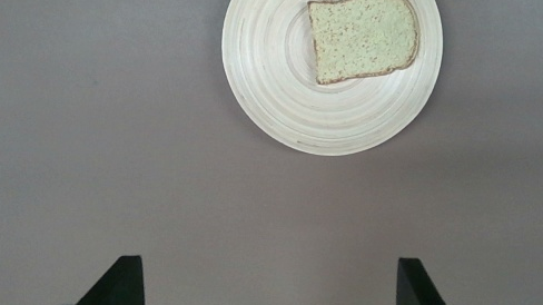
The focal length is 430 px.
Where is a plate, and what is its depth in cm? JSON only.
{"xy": [349, 116], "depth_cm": 62.5}
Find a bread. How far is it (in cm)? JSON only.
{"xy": [366, 35], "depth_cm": 59.1}
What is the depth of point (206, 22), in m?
0.639
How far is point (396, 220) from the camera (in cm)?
66.7
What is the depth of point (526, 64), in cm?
61.4
